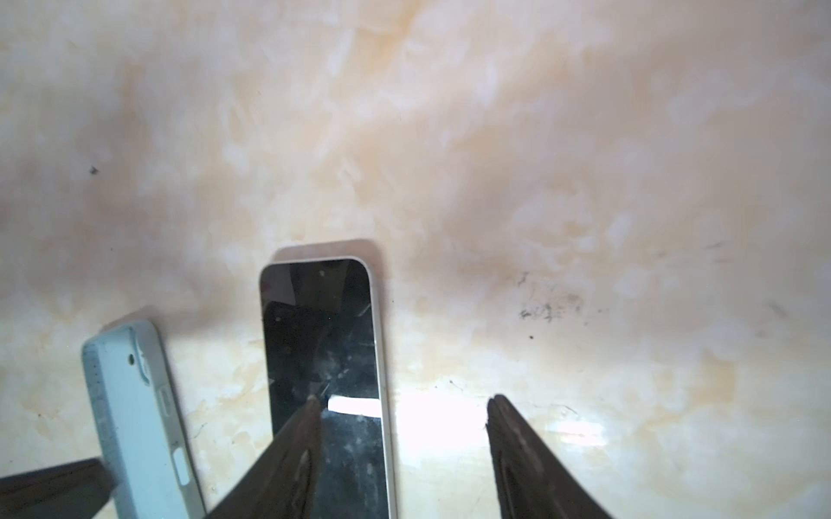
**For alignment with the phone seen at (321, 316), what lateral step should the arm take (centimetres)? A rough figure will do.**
The left/right gap between the gripper fingers and the phone seen at (321, 316) measures 5 centimetres left.

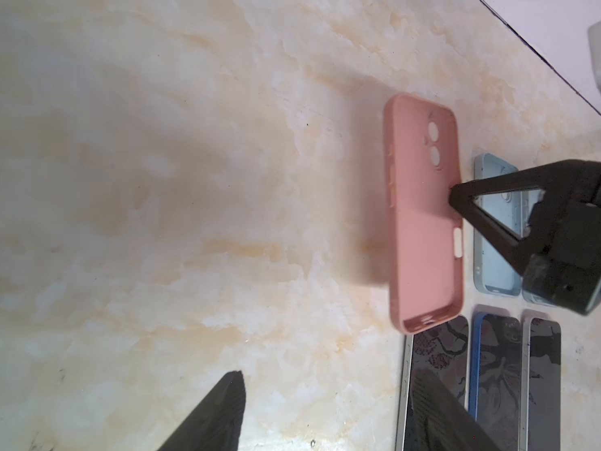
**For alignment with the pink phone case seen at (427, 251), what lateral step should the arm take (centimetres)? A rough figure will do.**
The left/right gap between the gripper fingers and the pink phone case seen at (427, 251) measures 7 centimetres right.

